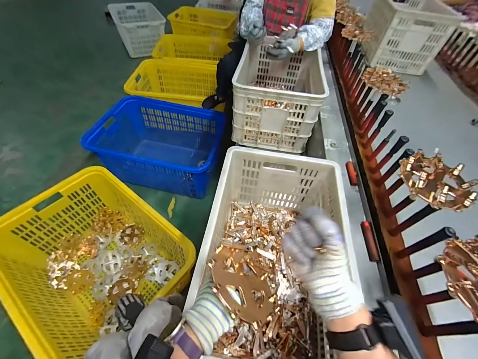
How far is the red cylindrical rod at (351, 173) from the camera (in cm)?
66.3
